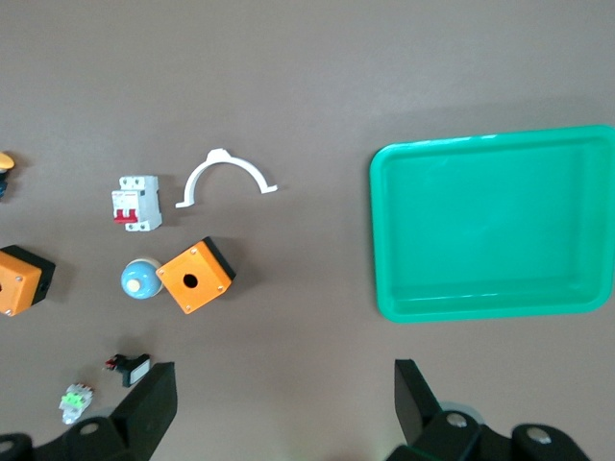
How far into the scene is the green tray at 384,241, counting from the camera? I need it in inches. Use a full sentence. Seen from the camera, the green tray at 384,241 lies at a depth of 20.8 in.
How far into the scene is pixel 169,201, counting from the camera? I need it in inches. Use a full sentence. Seen from the camera, pixel 169,201 lies at a depth of 22.1 in.
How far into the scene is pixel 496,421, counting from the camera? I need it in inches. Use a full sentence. Seen from the camera, pixel 496,421 lies at a depth of 24.2 in.
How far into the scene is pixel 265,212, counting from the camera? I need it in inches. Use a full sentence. Seen from the camera, pixel 265,212 lies at a depth of 21.9 in.
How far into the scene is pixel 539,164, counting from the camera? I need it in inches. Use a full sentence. Seen from the camera, pixel 539,164 lies at a depth of 20.4 in.
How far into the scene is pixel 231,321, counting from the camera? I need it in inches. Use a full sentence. Seen from the camera, pixel 231,321 lies at a depth of 23.7 in.
